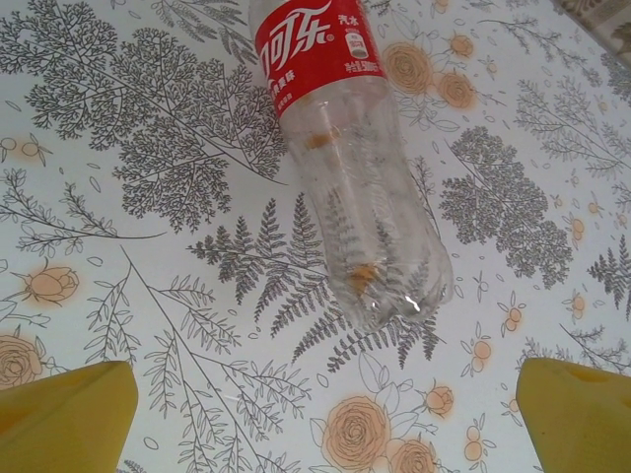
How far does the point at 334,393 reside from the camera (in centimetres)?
21.4

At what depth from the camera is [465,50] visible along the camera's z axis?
0.944ft

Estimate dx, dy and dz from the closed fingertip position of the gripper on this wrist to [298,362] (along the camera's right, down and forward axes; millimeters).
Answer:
(-13, 34, 117)

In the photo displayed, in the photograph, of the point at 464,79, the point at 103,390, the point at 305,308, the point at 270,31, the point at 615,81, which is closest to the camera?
the point at 103,390

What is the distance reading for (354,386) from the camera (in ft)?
0.717

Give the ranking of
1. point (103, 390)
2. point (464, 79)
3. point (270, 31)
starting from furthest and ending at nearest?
point (464, 79)
point (270, 31)
point (103, 390)

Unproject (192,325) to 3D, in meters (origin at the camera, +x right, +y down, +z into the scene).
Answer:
(-0.065, 0.046, 0.197)

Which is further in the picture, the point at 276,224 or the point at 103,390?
the point at 276,224

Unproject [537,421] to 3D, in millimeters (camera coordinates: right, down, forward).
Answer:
(50, 42, 87)

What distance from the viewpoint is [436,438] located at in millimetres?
229

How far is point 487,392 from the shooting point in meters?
0.246

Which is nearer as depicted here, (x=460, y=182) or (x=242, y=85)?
(x=242, y=85)

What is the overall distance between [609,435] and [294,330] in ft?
0.529

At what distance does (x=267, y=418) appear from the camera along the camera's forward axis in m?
0.201

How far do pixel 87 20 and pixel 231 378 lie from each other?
20.6cm

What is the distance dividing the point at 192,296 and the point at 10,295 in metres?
0.080

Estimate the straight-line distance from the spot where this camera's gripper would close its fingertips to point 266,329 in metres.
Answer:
0.120

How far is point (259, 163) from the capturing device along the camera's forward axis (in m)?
0.222

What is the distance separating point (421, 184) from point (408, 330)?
95 millimetres

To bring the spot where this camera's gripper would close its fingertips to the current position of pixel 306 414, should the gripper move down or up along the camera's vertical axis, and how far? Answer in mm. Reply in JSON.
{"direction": "down", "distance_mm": 62}

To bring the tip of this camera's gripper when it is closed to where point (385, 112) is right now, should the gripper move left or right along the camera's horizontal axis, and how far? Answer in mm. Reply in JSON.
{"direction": "right", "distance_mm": 32}

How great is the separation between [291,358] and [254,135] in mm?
128

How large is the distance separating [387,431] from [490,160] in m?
0.197

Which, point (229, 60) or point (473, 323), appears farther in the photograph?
point (473, 323)

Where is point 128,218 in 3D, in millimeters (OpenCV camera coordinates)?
(-97, -10, 195)

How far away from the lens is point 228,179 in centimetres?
21.5

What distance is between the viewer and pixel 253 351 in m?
0.204
